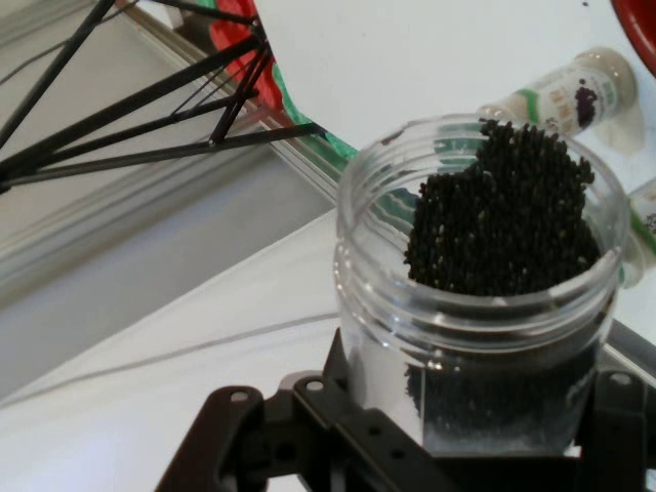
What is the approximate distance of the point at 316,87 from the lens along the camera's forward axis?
29.39 inches

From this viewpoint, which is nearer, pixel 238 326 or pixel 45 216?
pixel 238 326

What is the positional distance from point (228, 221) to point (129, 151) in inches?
14.51

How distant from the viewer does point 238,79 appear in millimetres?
1268

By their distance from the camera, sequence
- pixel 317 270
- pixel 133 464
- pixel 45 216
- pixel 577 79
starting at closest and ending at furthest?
pixel 577 79 → pixel 133 464 → pixel 317 270 → pixel 45 216

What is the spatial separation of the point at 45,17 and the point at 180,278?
1.669 m

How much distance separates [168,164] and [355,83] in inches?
23.98

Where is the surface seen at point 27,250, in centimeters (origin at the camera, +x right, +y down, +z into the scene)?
(-52.9, 0.7, 110.4)

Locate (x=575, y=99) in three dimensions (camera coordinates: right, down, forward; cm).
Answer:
(12.5, -7.4, 31.6)

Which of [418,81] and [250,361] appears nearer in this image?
[418,81]

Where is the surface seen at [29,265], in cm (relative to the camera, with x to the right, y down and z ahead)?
(-52.1, 3.4, 109.4)

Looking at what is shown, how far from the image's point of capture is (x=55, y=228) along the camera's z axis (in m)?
1.115

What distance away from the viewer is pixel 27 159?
33.36 inches

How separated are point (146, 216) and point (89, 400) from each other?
388 millimetres

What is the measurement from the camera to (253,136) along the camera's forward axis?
2.820 feet

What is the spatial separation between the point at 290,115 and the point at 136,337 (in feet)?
1.486

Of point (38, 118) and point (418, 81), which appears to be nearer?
point (418, 81)

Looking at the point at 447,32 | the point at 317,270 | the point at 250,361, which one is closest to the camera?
the point at 447,32

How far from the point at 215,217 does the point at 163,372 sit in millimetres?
333

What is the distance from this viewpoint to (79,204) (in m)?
1.141

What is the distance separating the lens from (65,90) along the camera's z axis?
1.673 meters

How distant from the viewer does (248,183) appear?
1.152m

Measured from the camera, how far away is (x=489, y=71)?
1.408ft
